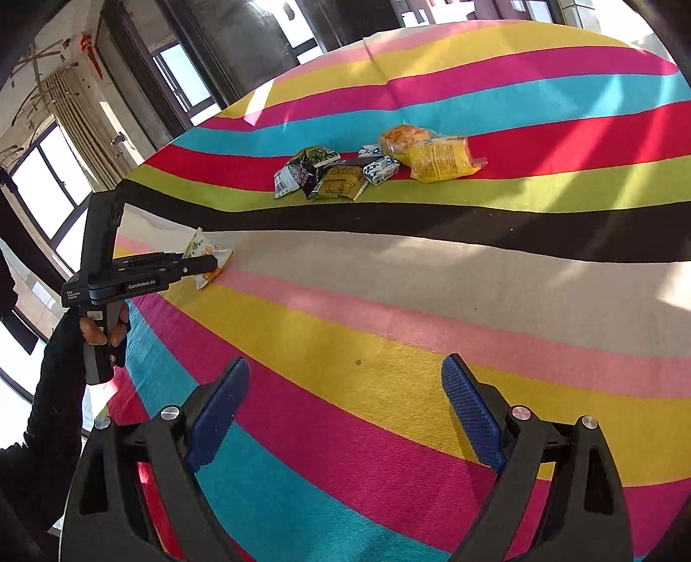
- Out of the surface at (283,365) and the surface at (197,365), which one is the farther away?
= surface at (197,365)
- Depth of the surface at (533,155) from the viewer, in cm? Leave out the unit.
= 17.3
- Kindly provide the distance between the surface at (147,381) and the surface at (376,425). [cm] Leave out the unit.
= 23.9
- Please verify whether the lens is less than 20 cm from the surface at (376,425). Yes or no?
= yes
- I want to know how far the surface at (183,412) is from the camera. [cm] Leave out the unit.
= 6.8
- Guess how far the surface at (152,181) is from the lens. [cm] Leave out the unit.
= 37.2
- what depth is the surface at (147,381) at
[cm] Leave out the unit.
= 20.5
